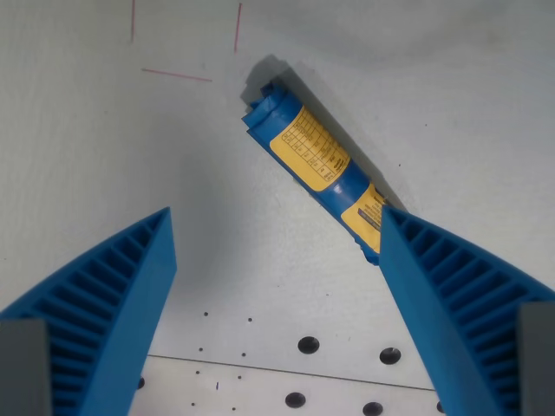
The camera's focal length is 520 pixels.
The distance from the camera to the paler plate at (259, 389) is 45 cm.
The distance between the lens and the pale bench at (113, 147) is 36 cm.
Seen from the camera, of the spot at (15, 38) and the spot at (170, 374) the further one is the spot at (170, 374).
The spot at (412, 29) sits 33 cm from the camera.
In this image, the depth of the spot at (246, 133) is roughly 35 cm.
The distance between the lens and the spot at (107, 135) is 35 cm.
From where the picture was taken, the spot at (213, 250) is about 39 cm away.
